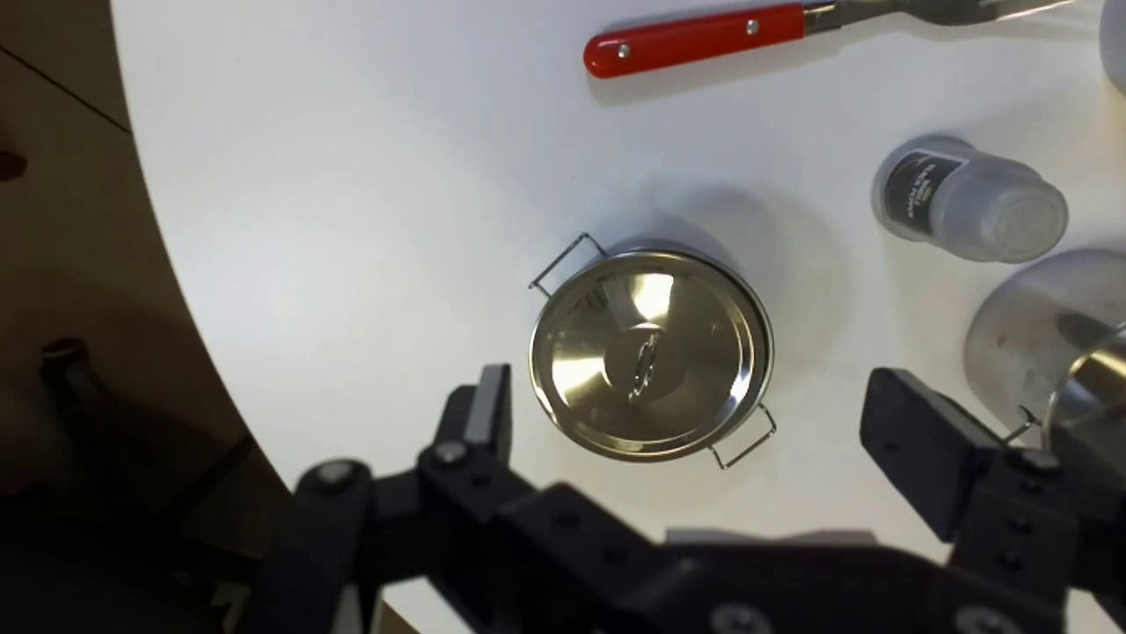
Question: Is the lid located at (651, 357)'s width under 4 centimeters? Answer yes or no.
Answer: No

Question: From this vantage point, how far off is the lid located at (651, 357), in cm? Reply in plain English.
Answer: It's about 28.2 centimeters away.

